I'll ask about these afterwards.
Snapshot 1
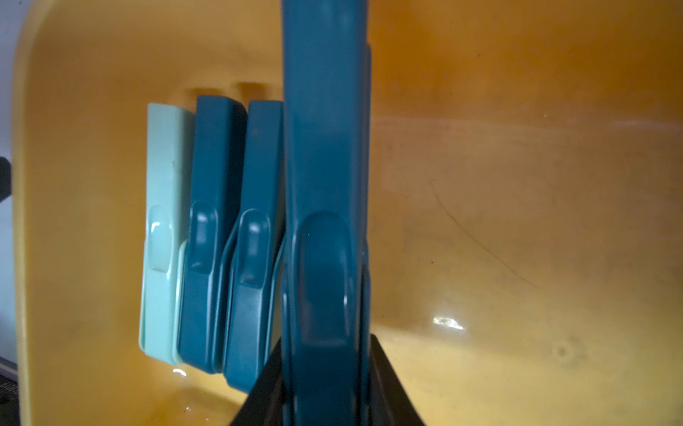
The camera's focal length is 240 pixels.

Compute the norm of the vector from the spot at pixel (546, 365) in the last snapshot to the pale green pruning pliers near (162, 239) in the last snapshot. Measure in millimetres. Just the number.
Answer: 211
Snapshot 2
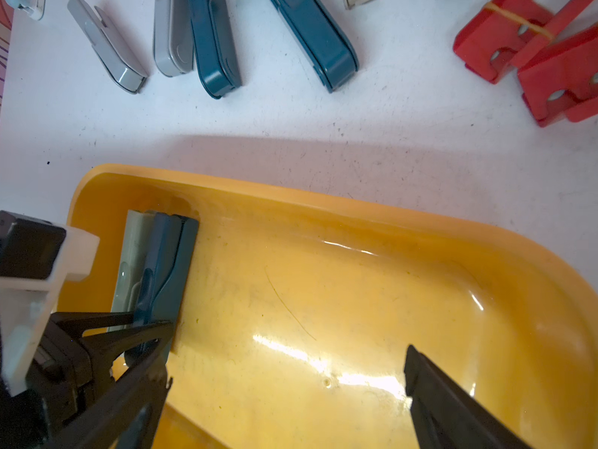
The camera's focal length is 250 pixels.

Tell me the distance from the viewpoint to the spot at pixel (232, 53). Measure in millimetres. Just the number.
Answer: 237
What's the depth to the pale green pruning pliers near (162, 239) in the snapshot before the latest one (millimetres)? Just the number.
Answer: 133
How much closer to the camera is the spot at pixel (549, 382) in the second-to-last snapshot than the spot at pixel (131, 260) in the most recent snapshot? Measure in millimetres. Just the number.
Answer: 119
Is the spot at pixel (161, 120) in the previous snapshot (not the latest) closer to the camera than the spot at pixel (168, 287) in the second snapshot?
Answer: Yes.
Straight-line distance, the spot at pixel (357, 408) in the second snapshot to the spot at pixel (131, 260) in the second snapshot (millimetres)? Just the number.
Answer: 234
